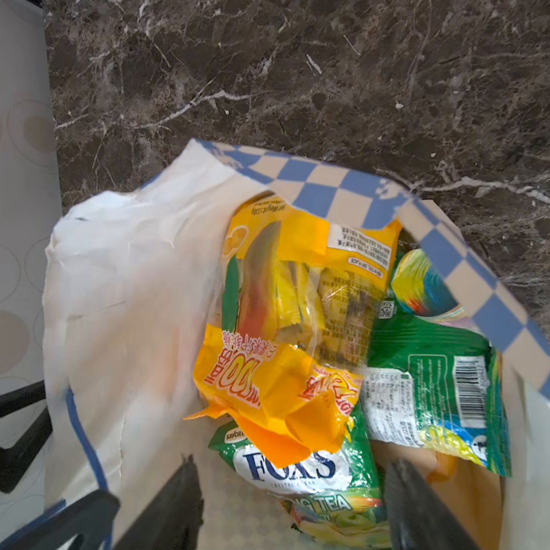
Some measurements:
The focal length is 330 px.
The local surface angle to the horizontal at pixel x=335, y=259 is 27°.
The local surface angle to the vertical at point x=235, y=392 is 52°.
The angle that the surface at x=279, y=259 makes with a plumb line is 80°.
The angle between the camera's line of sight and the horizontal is 60°.
